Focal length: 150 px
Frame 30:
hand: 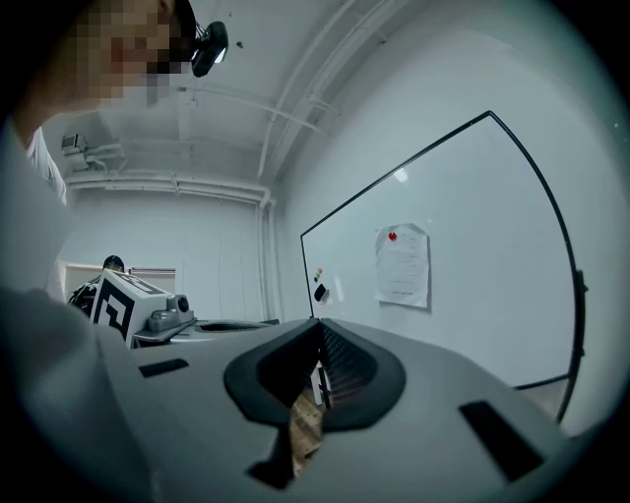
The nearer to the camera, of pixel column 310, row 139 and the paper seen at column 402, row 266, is the paper seen at column 402, row 266.
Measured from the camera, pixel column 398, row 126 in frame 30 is 0.80 metres away.
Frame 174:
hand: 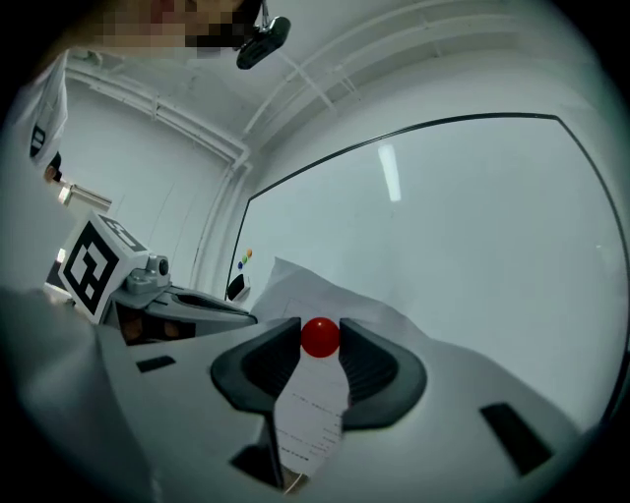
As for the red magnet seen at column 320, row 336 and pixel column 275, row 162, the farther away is pixel column 275, row 162.
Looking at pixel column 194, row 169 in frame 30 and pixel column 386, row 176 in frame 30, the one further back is pixel column 194, row 169 in frame 30.
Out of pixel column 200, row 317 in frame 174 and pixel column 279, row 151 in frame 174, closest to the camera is pixel column 200, row 317 in frame 174.
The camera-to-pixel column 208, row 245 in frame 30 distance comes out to 1.71 metres.
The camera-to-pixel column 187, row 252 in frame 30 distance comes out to 1.53 metres.
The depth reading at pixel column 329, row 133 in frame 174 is 1.17 metres.
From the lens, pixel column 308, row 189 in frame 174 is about 0.41 metres away.
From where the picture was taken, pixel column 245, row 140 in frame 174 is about 1.63 metres away.
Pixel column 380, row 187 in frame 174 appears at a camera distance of 0.28 metres.
